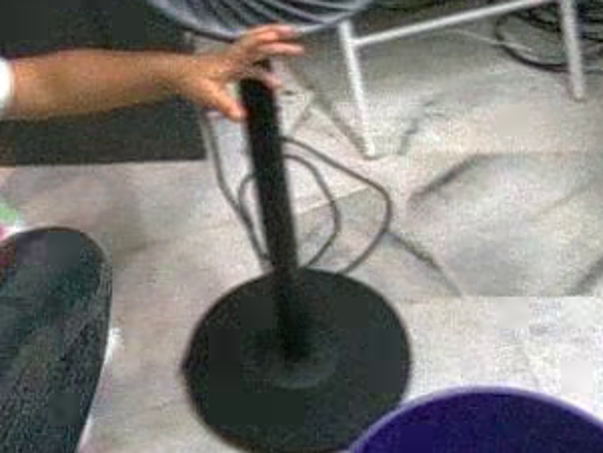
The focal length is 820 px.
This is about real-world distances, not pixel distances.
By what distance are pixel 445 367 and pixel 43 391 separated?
1.005 m

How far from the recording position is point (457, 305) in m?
1.118

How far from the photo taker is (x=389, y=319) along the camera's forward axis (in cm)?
108.1

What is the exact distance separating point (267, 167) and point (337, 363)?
32.4 cm

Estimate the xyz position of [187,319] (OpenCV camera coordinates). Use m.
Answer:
(-0.156, 0.130, 1.132)

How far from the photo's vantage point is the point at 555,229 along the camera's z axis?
1.209 metres

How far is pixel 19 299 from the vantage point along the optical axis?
0.250ft

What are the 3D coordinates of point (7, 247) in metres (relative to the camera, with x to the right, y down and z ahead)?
(-0.031, 0.002, 0.086)

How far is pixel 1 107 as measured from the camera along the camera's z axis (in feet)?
2.301

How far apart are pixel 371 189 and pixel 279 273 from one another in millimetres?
400

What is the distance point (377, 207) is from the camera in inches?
49.67

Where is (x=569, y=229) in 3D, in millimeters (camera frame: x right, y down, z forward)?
(401, 6, 1208)

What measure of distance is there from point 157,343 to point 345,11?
0.640 m

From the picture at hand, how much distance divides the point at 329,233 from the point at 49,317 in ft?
3.784

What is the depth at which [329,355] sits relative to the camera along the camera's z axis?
3.424 feet

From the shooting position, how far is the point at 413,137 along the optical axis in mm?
1374

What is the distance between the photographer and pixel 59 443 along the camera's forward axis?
0.085 m
